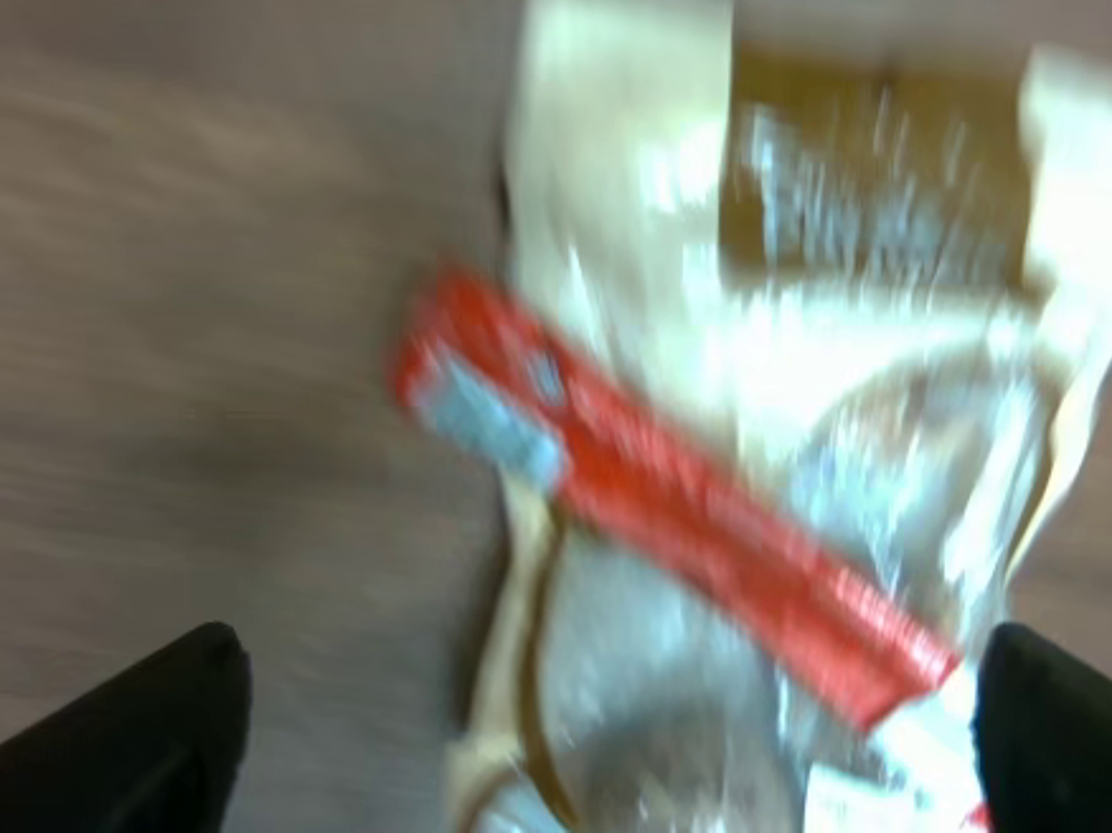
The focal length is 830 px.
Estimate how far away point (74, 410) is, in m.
0.182
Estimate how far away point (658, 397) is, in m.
0.177
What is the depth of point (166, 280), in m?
0.183
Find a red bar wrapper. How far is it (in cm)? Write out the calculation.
Location: (501, 389)
Endpoints: (415, 323), (922, 692)
Apparent span = √((922 - 415)² + (692 - 323)²) = 627 px
True span ≈ 13.8 cm
Depth = focal length × true span / apparent span = 830 × 13.8 / 627 = 18.3 cm
